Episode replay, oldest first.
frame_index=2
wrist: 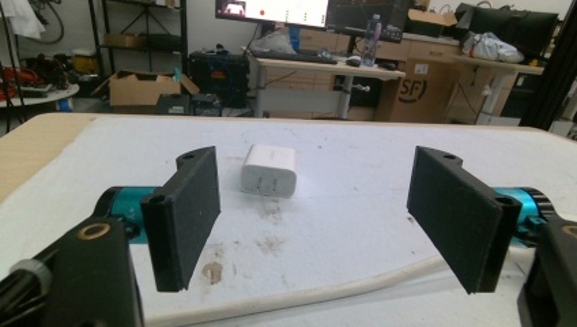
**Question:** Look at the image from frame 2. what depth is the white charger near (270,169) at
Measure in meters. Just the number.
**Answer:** 0.25

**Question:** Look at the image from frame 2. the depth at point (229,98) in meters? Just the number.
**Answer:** 2.66

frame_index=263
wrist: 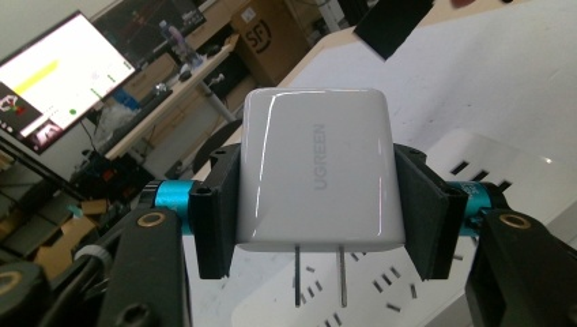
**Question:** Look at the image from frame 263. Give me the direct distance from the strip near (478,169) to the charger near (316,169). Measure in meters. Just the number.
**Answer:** 0.15

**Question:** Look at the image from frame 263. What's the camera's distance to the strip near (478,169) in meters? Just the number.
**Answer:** 0.18

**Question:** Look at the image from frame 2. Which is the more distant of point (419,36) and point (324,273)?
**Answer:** point (419,36)

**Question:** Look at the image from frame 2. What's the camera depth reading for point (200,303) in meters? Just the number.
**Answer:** 0.15

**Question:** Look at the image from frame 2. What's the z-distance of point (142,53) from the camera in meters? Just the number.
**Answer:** 2.68

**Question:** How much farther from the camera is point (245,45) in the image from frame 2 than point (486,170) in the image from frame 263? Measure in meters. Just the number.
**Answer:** 2.67

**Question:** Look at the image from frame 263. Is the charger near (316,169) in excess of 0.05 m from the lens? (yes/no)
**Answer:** yes

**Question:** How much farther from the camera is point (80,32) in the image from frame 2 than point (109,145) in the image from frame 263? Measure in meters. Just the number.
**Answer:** 1.22

